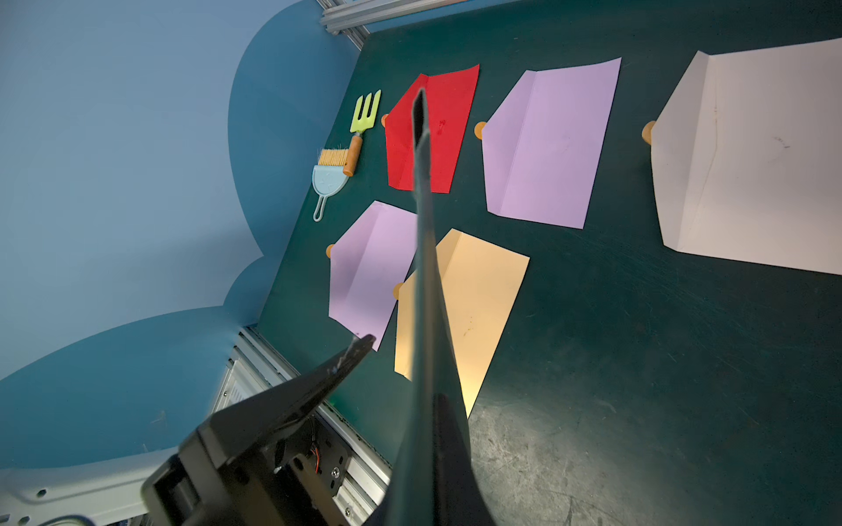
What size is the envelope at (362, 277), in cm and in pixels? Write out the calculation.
Physical span ≈ 22.1 cm
Edge pixels: (344, 325), (390, 205)
Span in pixels = sqrt((390 - 344)^2 + (325 - 205)^2) = 129 px
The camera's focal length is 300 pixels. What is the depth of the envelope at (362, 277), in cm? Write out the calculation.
Depth = focal length * physical span / span in pixels = 300 * 22.1 / 129 = 51.4 cm
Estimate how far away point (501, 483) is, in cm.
34.6
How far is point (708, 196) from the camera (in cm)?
30.9
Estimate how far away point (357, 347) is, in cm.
17.7
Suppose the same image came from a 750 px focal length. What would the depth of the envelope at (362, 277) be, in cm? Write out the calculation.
Depth = focal length * physical span / span in pixels = 750 * 22.1 / 129 = 128.5 cm
